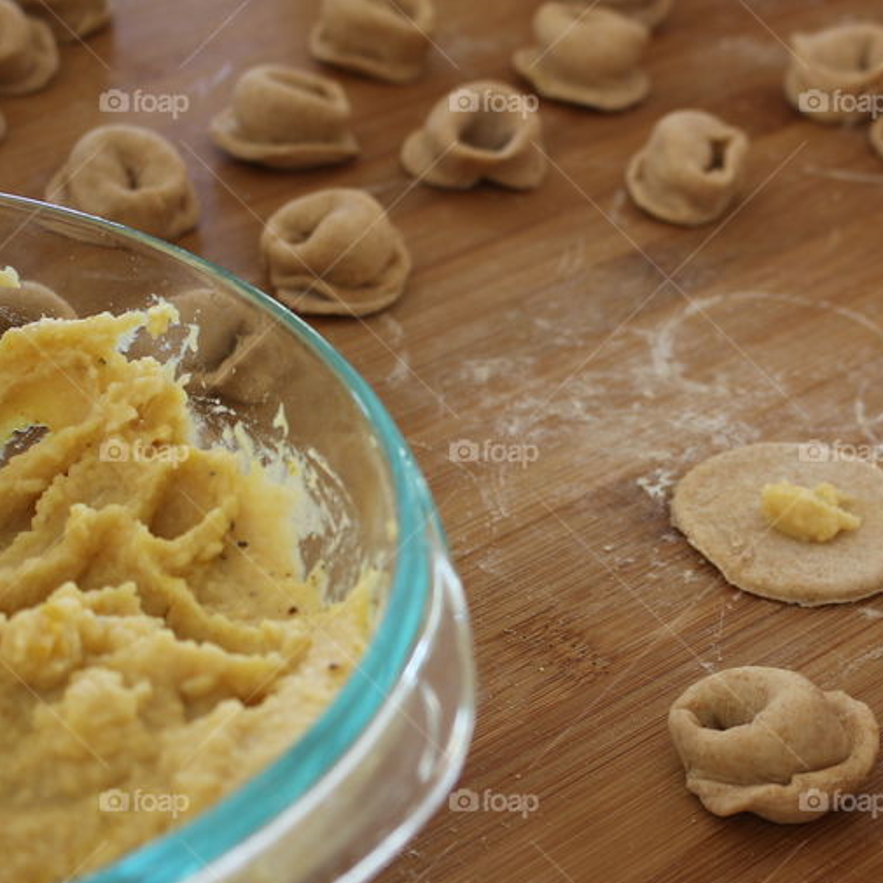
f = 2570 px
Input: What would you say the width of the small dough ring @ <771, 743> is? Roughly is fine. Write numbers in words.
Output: Five centimetres.
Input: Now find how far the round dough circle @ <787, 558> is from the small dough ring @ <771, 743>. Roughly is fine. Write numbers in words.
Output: Eight centimetres.
